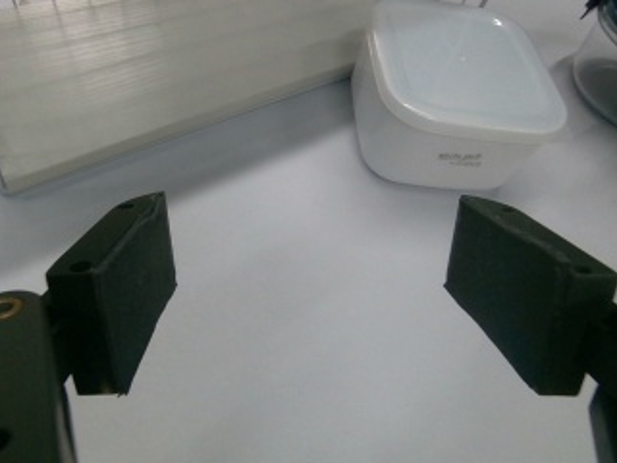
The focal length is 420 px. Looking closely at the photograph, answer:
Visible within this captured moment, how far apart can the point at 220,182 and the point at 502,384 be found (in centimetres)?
19.2

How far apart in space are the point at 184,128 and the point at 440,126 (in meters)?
0.15

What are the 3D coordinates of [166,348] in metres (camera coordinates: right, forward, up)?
(-0.068, 0.195, -0.056)

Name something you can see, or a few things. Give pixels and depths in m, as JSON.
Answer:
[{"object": "box", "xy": [457, 91], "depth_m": 0.241}]

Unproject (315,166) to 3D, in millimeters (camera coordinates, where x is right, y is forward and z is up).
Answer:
(4, 277, 43)

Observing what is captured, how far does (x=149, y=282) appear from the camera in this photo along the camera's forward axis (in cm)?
9.1

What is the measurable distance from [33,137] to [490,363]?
0.918 feet

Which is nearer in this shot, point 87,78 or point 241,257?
point 241,257

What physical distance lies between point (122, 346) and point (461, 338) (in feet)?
0.65

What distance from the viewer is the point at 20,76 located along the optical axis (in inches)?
9.77

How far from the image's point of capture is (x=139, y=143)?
24.5 centimetres

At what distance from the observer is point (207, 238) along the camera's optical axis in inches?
9.13

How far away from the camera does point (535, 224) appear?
0.303 ft

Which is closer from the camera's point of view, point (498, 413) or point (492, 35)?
point (498, 413)

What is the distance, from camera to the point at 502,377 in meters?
0.22

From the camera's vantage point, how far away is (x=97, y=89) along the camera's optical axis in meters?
0.26

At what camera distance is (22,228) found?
21.2 cm

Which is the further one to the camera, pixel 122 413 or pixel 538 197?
pixel 538 197
